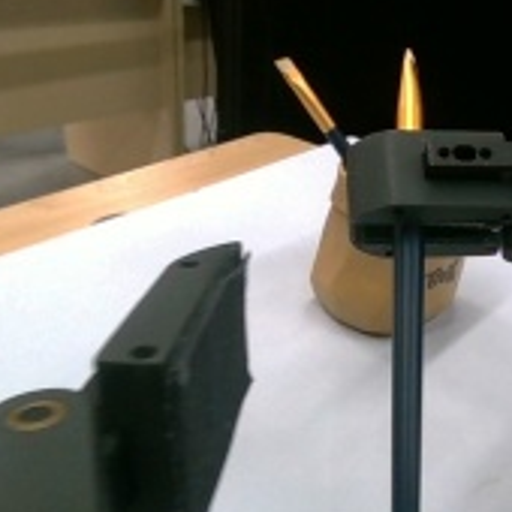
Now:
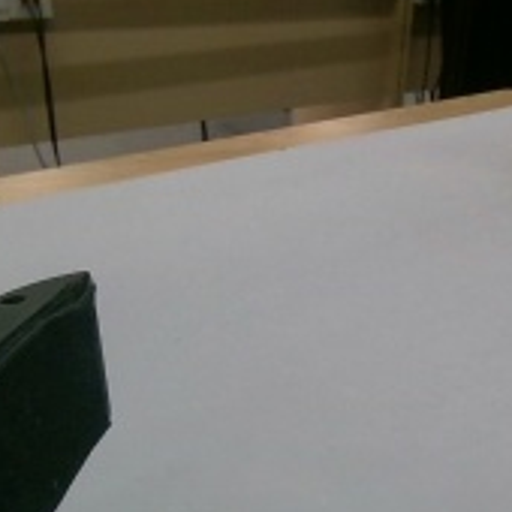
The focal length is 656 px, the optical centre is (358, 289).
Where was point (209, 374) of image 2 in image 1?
out of view
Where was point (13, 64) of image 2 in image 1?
out of view
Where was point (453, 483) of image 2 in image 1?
out of view
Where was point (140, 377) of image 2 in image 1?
out of view
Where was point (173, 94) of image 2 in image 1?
out of view
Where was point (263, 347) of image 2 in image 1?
out of view
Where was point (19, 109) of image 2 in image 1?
out of view
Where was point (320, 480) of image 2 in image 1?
out of view
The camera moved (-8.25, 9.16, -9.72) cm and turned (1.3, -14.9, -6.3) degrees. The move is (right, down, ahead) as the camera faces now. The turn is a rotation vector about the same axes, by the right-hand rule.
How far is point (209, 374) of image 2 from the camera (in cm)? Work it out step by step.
In image 1: out of view, so can't triangulate
Estimated depth ≈ 25.8 cm
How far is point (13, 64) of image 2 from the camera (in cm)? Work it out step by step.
In image 1: out of view, so can't triangulate
Estimated depth ≈ 138.4 cm
